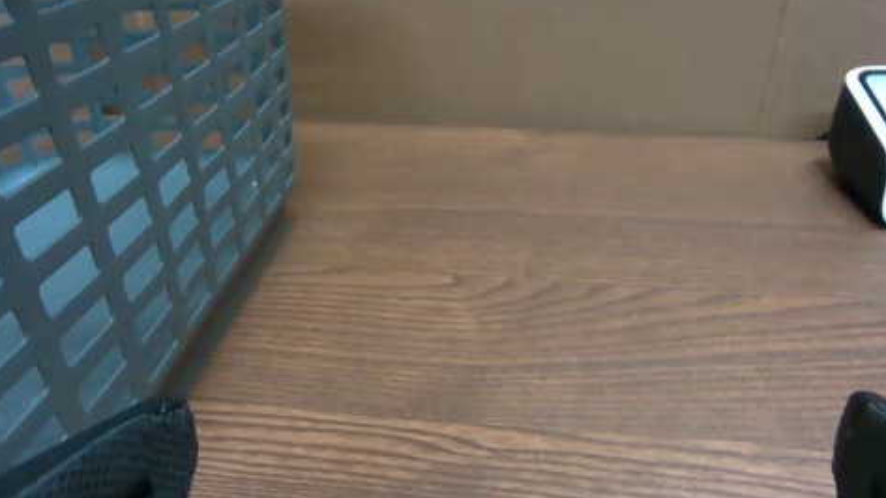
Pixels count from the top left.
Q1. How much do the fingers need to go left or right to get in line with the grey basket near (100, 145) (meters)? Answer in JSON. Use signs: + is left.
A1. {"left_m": 0.15}

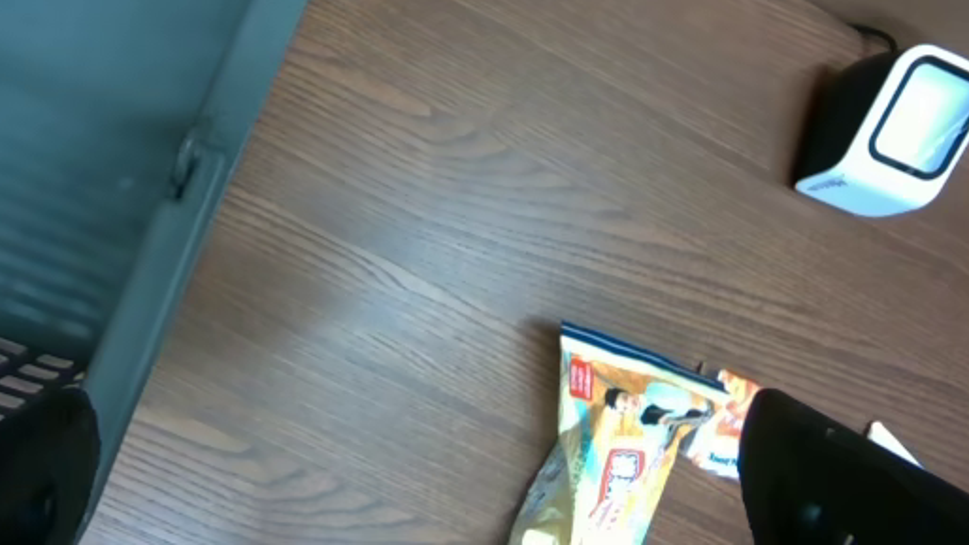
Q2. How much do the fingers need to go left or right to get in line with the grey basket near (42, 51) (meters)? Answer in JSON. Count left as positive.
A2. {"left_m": 0.26}

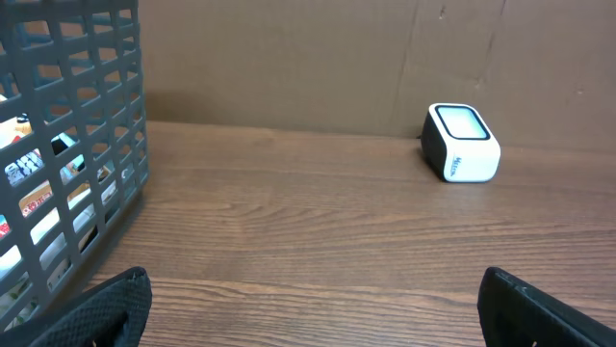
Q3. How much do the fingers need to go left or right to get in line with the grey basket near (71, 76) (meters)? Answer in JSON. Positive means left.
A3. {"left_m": 0.18}

